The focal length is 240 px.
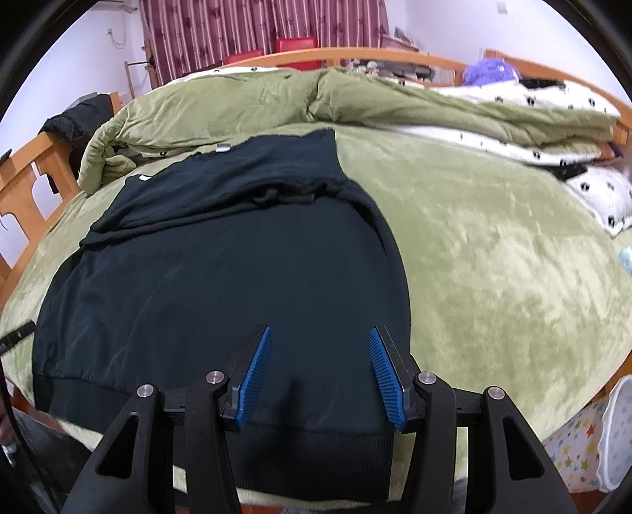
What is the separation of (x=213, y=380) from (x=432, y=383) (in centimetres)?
7.7

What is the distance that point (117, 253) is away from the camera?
0.279 metres

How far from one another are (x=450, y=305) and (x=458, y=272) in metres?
0.043

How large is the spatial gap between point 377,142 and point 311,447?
0.519 meters

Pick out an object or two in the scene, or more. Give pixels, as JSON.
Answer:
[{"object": "star-patterned basket", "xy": [593, 435]}, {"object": "white dotted quilt", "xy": [541, 156]}]

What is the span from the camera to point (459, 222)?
0.261m

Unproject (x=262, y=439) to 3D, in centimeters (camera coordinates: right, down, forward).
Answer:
(-3.7, 10.7, 12.3)

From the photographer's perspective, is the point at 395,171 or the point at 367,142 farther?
the point at 367,142

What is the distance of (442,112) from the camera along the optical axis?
17.62 inches

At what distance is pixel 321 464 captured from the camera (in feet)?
0.361

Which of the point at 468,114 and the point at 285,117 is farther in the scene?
the point at 285,117

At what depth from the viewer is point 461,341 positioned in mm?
164

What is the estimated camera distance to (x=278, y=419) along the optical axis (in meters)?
0.132

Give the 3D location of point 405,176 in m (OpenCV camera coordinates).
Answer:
(0.131, -0.145, 0.345)

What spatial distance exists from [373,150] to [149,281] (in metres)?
0.435

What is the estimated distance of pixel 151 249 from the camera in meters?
0.272

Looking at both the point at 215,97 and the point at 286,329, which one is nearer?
the point at 286,329

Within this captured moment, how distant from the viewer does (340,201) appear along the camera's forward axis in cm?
28.8
